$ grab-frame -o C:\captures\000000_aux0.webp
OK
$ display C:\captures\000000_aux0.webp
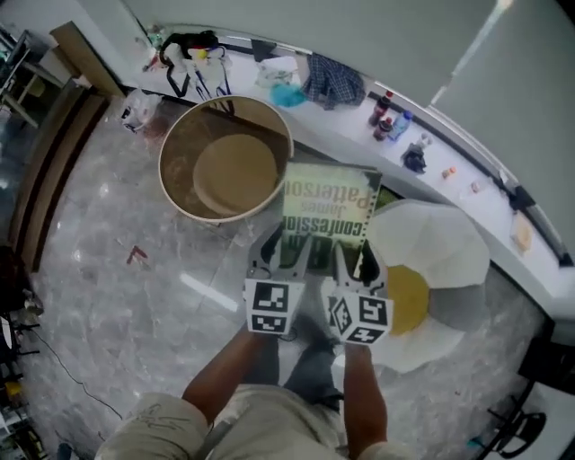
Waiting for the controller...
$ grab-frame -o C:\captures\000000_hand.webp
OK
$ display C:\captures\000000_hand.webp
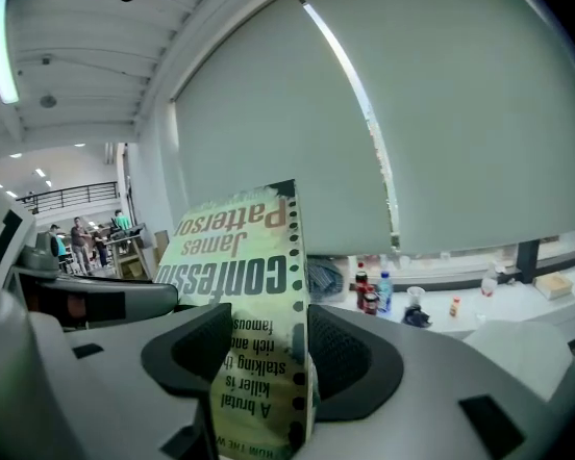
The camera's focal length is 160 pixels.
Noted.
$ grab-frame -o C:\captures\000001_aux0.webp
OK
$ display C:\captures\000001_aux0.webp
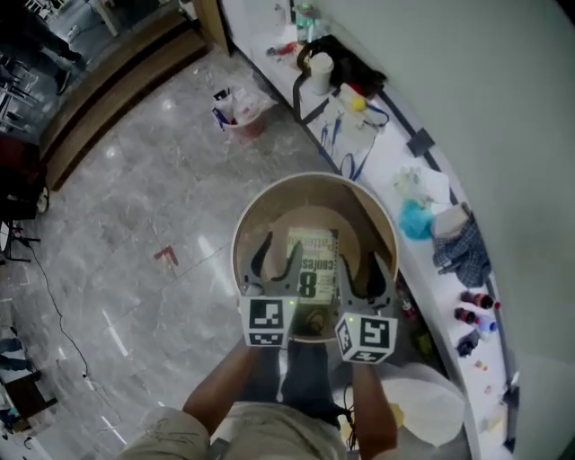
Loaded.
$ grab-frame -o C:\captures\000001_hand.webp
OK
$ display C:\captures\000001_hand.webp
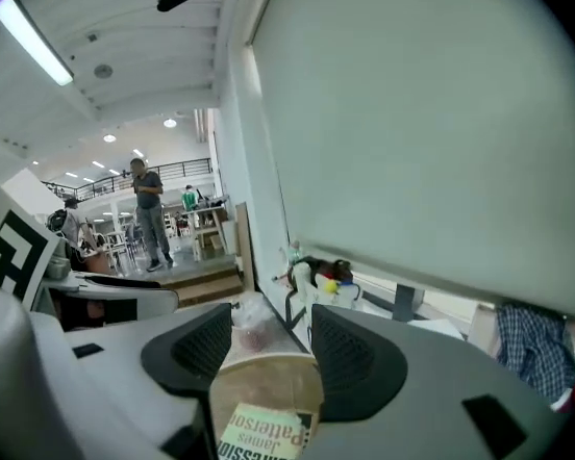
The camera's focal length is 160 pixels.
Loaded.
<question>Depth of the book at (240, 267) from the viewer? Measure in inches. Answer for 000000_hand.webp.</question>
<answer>5.1</answer>
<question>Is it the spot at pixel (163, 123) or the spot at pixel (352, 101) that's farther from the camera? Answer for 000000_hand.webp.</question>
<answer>spot at pixel (163, 123)</answer>
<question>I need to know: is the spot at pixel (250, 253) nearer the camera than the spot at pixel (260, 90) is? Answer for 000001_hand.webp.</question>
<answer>No.</answer>
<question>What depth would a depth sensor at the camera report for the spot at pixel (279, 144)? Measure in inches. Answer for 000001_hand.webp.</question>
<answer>40.7</answer>
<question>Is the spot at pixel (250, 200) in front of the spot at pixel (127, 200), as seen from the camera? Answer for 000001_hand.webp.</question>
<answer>Yes.</answer>
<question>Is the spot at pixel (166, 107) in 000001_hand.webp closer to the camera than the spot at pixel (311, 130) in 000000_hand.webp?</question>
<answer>No.</answer>
